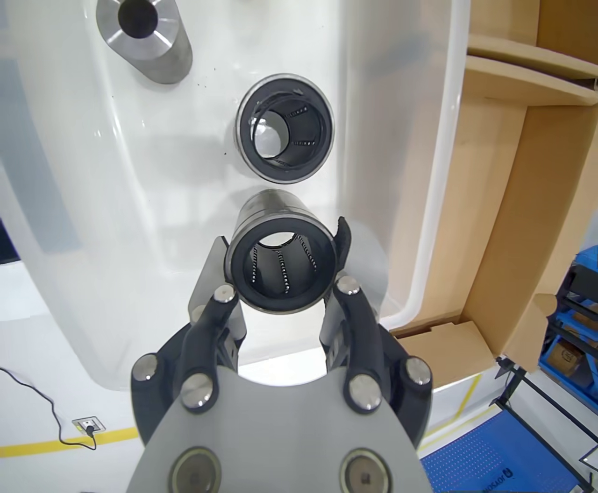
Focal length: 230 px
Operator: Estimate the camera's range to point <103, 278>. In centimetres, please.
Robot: About 18.4 cm
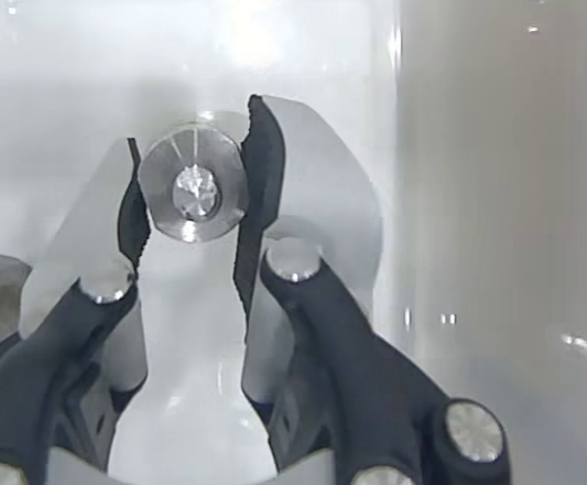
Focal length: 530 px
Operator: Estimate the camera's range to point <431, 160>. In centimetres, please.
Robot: About 15.7 cm
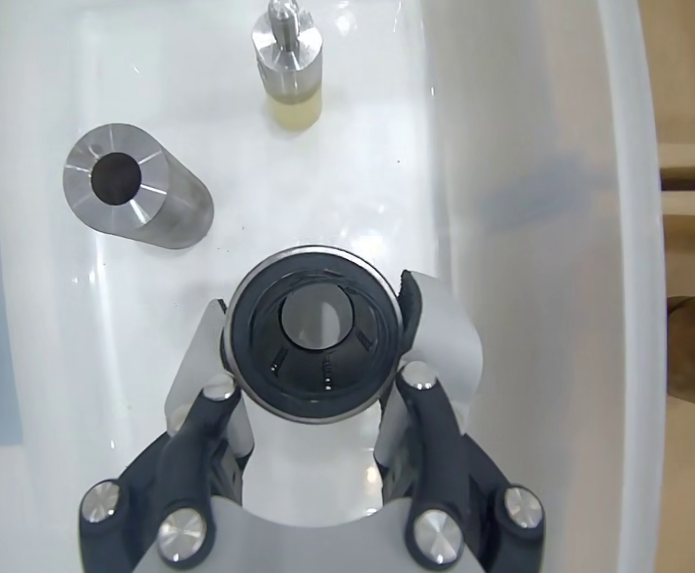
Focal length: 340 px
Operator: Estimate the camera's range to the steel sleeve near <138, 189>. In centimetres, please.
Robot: About 11.6 cm
